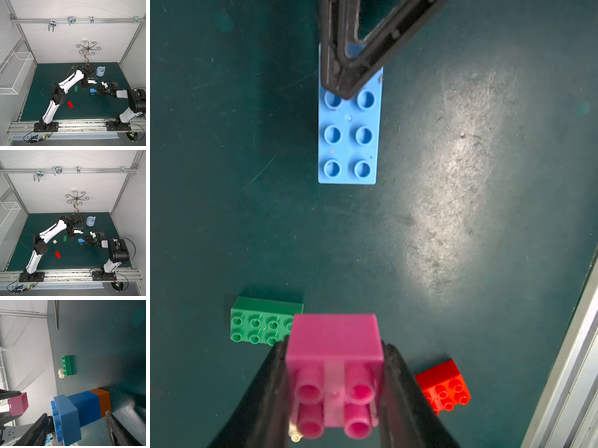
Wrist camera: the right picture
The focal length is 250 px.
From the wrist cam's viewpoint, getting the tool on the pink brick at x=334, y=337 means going up.
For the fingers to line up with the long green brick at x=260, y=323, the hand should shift 0.069 m to the left.
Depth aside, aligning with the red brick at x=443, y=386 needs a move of 0.106 m to the right and 0.165 m down.
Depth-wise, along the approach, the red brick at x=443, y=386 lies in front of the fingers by 0.090 m.
